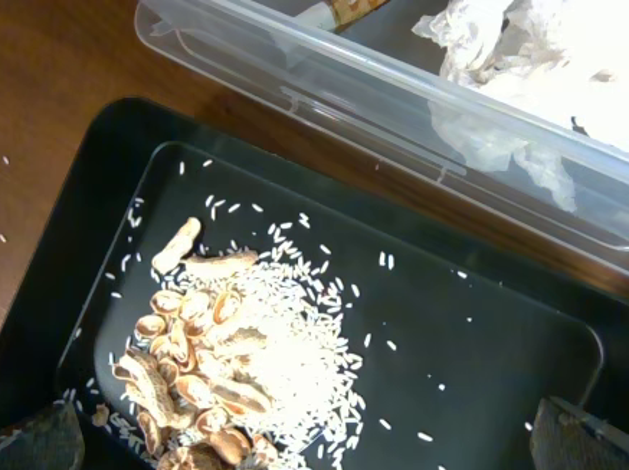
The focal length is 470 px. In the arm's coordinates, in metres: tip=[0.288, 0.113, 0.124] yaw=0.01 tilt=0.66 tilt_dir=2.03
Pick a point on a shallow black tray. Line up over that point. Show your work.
Shallow black tray: at (79, 246)
Going straight down, the gripper lands at: (396, 367)
Offset right in the image ≈ -0.171 m
Offset up in the image ≈ 0.061 m
Image right, in the arm's axes = (cos(yaw), sin(yaw)) = (cos(0.01), sin(0.01)) = (1.000, 0.010)
Image up, in the arm's axes = (-sin(yaw), cos(yaw)) = (-0.010, 1.000)
Move = offset right · image right + offset up · image up = -0.171 · (1.000, 0.010) + 0.061 · (-0.010, 1.000) = (-0.172, 0.059) m
Target = tip + move = (0.288, 0.113) + (-0.172, 0.059) = (0.116, 0.172) m
Distance to move = √((-0.172)² + 0.059²) = 0.182 m
Lined up to begin with (within 0.02 m)? 0.182 ≥ 0.02, so no
